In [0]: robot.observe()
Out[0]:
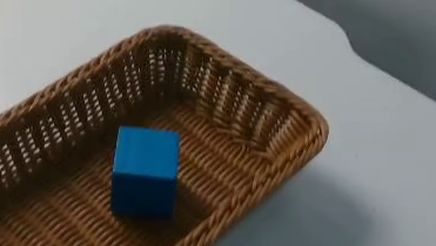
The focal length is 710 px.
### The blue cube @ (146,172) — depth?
54.0cm

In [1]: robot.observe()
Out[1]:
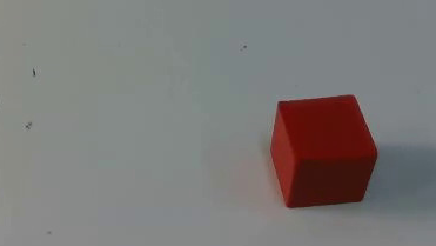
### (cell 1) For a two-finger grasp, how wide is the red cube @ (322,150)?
6.9cm

